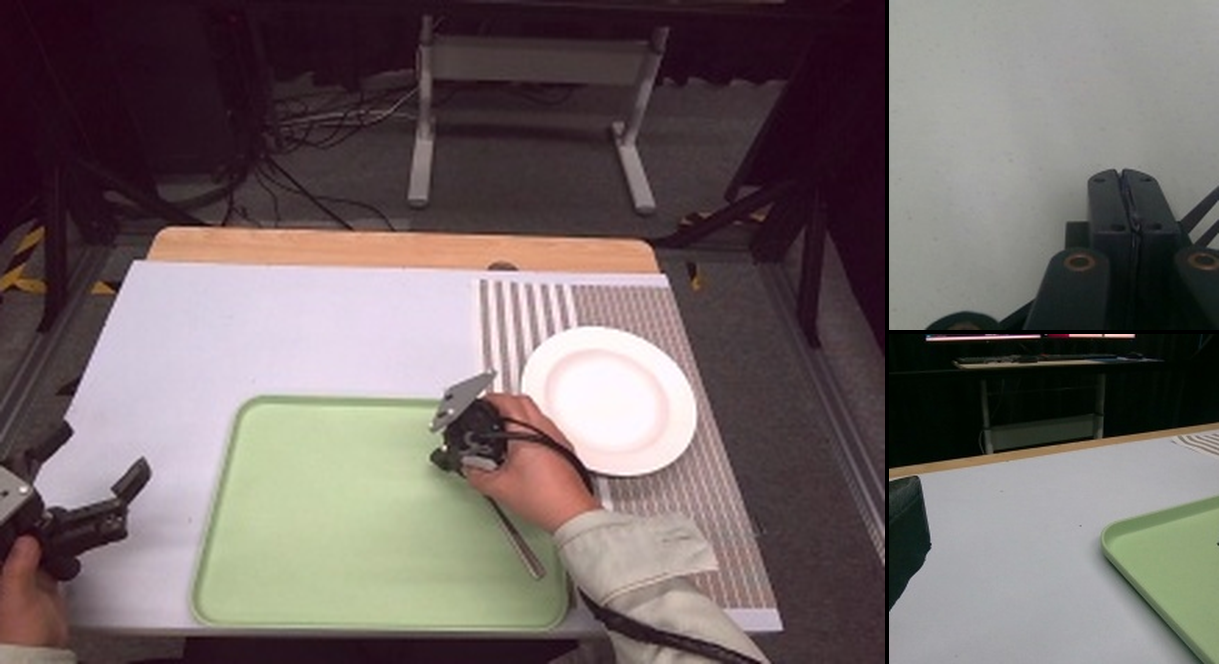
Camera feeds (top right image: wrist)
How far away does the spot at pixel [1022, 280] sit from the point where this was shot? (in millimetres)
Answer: The depth of the spot at pixel [1022, 280] is 111 millimetres.
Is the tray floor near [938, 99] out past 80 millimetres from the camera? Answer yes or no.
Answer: Yes
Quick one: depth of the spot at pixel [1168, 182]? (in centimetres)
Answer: Measured from the camera, the spot at pixel [1168, 182] is 11.8 centimetres away.
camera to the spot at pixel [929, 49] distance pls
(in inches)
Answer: Measured from the camera, the spot at pixel [929, 49] is 5.3 inches away.
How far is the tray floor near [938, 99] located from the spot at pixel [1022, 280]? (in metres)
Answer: The distance from the tray floor near [938, 99] to the spot at pixel [1022, 280] is 0.066 metres.
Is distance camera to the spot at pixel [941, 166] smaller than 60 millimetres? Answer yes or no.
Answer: No
